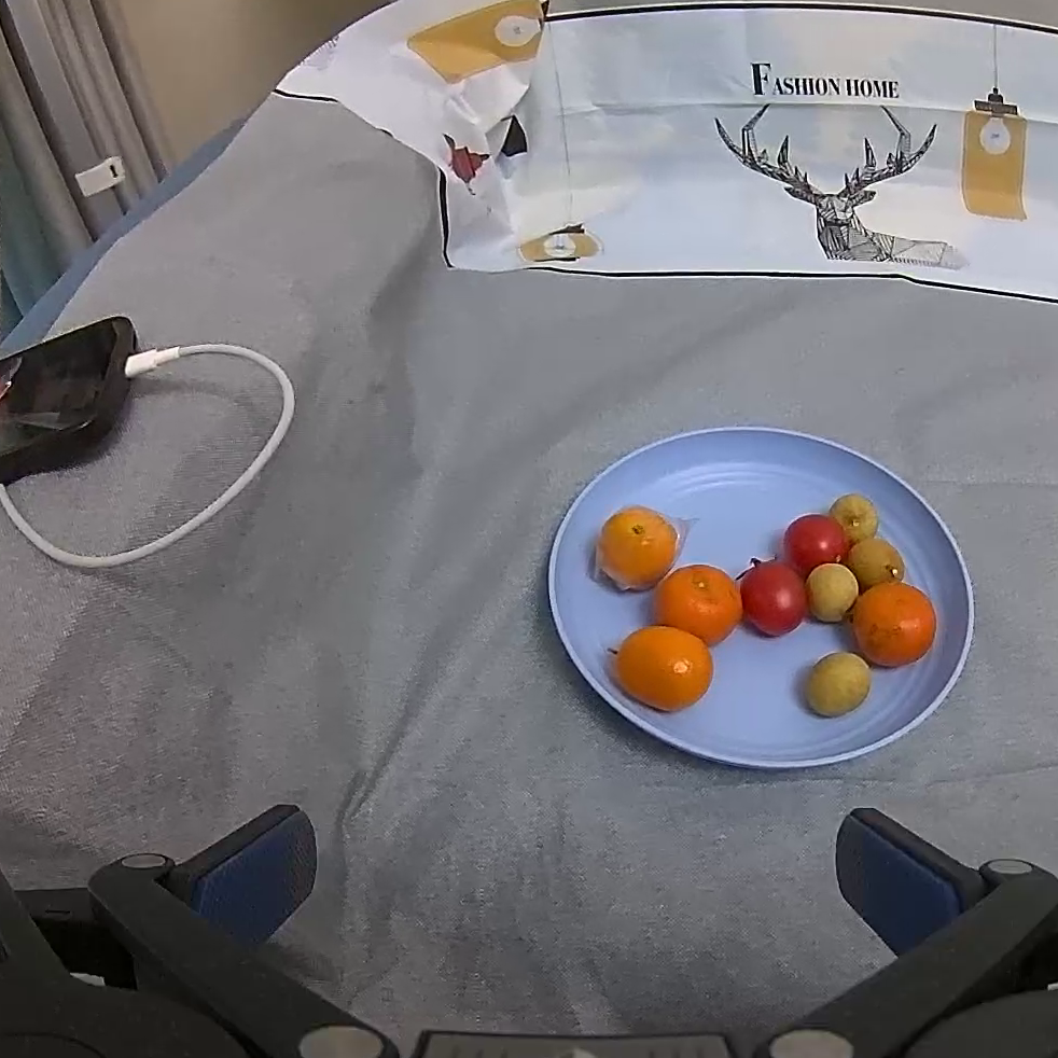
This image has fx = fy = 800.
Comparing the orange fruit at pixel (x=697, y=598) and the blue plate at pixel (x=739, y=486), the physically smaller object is the orange fruit.
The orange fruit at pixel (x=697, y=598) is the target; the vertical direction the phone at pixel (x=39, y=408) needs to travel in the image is down.
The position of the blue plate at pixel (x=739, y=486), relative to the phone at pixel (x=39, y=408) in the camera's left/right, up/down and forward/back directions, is 0.29 m right, 0.01 m down and 0.17 m forward.
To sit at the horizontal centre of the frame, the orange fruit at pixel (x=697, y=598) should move left.
